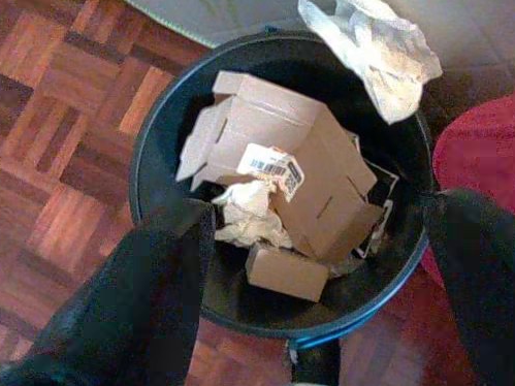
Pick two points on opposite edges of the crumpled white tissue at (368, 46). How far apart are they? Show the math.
Actual size ≈ 6.6 cm
Edges: (345, 65), (402, 19)
Size in the image = sqrt((402 - 345)^2 + (65 - 19)^2) = 73 px
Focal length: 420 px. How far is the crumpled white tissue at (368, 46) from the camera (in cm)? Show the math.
Depth = focal length * actual size / size in the image = 420 * 6.6 / 73 = 38.0 cm
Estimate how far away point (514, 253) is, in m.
0.07
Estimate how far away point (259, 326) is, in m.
0.38
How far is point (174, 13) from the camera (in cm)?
65.9
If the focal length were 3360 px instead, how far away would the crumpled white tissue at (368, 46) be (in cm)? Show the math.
Depth = focal length * actual size / size in the image = 3360 * 6.6 / 73 = 303.8 cm
